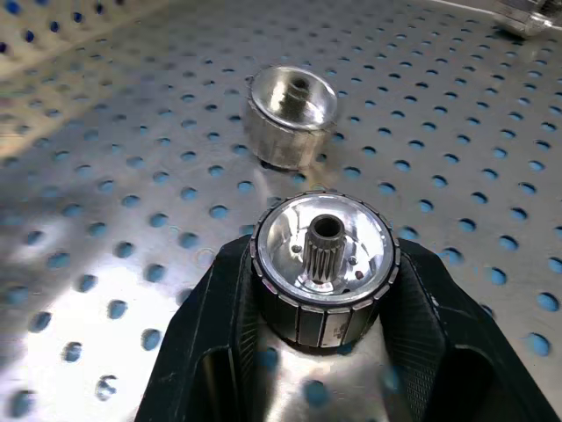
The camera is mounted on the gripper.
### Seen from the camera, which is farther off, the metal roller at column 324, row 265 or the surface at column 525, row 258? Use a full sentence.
Of the metal roller at column 324, row 265 and the surface at column 525, row 258, the one farther from the camera is the surface at column 525, row 258.

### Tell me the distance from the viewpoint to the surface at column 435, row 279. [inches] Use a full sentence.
The distance from the camera to the surface at column 435, row 279 is 3 in.

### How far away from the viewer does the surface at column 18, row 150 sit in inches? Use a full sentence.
The surface at column 18, row 150 appears at a camera distance of 6 in.

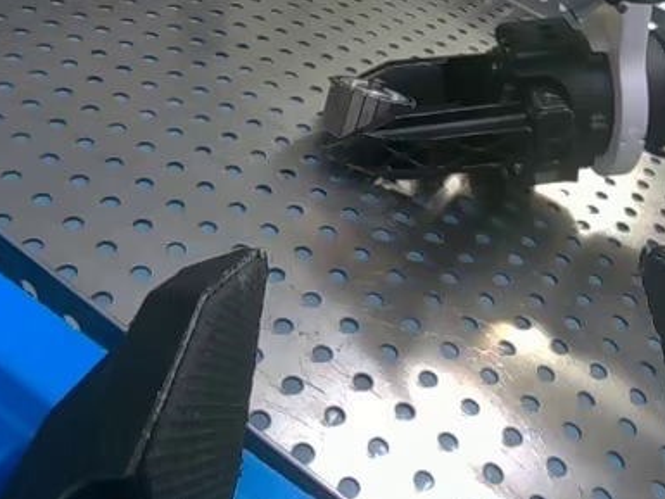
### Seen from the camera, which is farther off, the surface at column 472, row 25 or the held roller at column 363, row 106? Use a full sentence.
Of the surface at column 472, row 25 and the held roller at column 363, row 106, the one farther from the camera is the surface at column 472, row 25.

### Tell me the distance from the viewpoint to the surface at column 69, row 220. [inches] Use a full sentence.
The distance from the camera to the surface at column 69, row 220 is 9 in.

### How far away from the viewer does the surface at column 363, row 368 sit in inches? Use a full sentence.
The surface at column 363, row 368 appears at a camera distance of 8 in.

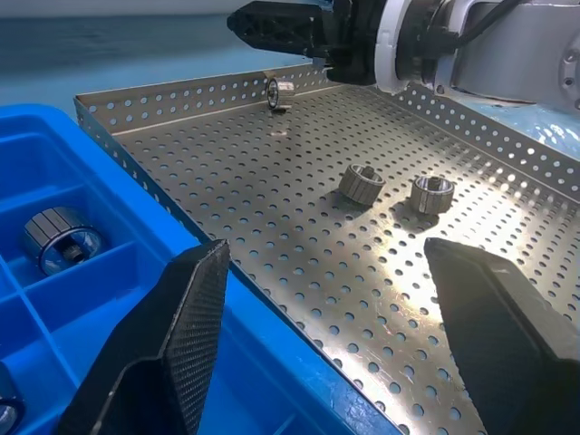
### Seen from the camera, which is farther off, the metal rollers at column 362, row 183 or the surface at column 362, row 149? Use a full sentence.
Of the metal rollers at column 362, row 183 and the surface at column 362, row 149, the one farther from the camera is the surface at column 362, row 149.

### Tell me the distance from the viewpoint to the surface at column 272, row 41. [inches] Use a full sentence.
The distance from the camera to the surface at column 272, row 41 is 9 in.

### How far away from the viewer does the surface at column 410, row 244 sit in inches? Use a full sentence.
The surface at column 410, row 244 appears at a camera distance of 11 in.

